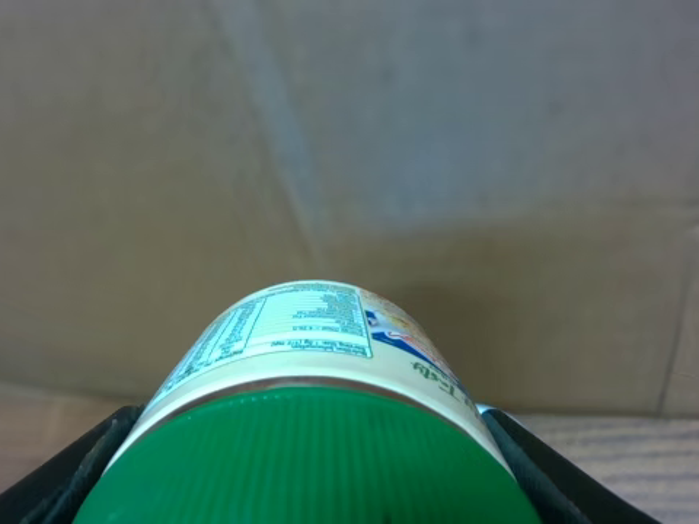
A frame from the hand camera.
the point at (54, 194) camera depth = 21.9 centimeters
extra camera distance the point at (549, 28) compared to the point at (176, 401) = 6.2 centimeters
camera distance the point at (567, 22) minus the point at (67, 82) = -4.3 centimeters
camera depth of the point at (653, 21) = 12.9 centimeters
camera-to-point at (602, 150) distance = 15.4 centimeters
